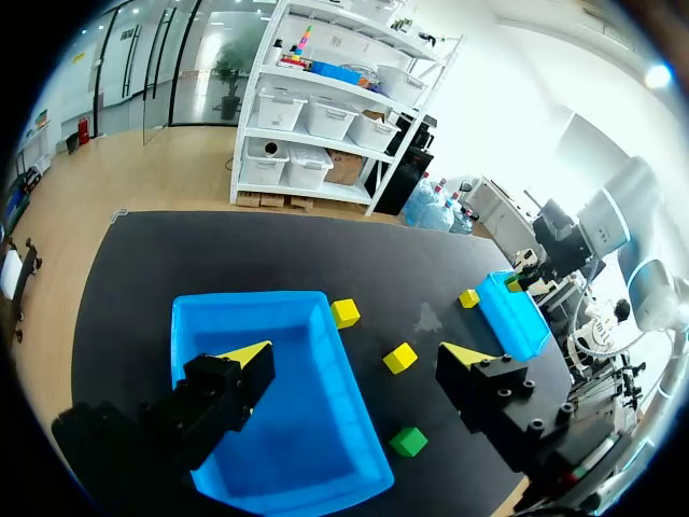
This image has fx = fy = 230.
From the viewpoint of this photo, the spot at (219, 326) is 22 centimeters away.
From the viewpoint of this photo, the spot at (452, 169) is 258 centimeters away.
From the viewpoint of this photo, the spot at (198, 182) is 139 centimeters away.
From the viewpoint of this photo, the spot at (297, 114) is 109 centimeters away.
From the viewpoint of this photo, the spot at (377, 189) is 173 centimeters away.
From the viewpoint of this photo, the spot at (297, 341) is 27 centimeters away.
